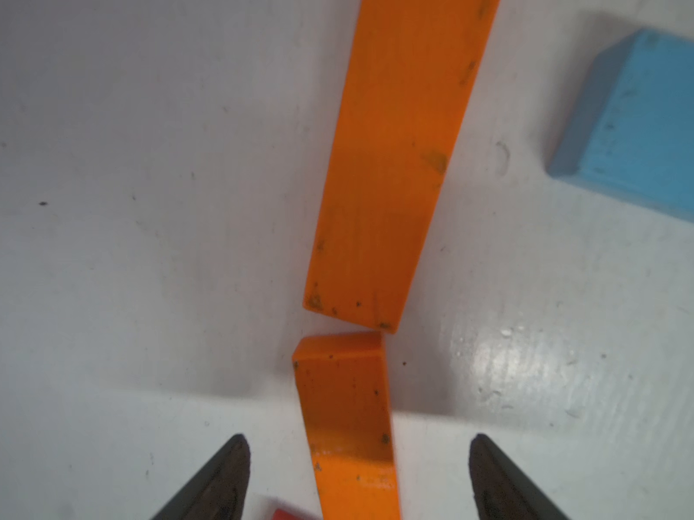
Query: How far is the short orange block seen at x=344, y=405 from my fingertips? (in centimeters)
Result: My estimate: 1.3 cm.
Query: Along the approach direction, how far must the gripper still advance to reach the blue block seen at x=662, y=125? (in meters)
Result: I'd say 0.010 m.
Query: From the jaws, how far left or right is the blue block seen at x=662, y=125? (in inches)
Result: From here, 2.8 in to the right.
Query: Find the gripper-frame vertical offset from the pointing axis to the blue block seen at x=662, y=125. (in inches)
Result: Move the gripper 3.4 in up.
